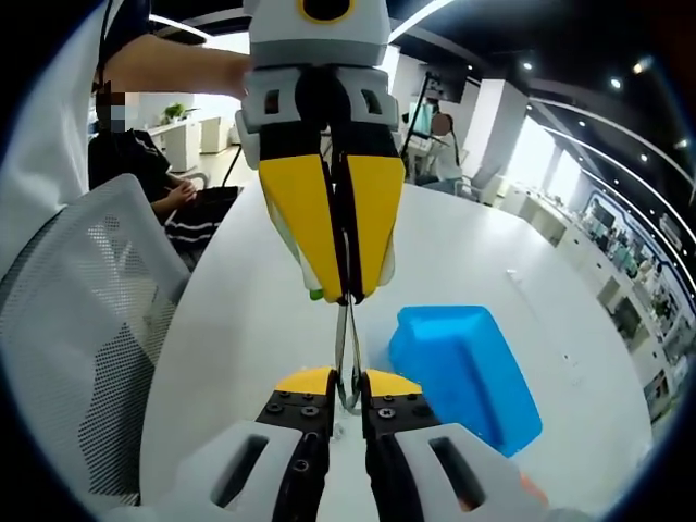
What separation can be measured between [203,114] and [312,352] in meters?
4.510

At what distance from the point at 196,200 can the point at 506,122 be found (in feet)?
14.559

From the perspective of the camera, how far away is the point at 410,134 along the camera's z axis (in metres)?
1.580

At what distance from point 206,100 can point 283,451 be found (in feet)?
15.763

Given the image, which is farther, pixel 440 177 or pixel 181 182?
pixel 440 177

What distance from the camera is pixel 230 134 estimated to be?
337.8 cm

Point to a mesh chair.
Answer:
[92,327]

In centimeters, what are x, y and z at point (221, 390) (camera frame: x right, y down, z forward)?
(-11.2, 10.8, 15.6)

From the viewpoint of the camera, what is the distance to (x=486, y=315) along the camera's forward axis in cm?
22.9

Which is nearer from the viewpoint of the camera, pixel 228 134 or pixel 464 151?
pixel 464 151

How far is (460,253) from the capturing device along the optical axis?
0.435 metres

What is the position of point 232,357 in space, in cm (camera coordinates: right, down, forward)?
(-11.1, 8.5, 18.4)

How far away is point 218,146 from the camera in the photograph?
298.4 cm

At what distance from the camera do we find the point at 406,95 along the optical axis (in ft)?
10.131

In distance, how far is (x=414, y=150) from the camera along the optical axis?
6.400 ft

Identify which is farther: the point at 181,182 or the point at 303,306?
the point at 181,182

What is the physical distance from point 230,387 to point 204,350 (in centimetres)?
4.7

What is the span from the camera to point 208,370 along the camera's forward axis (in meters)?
0.166
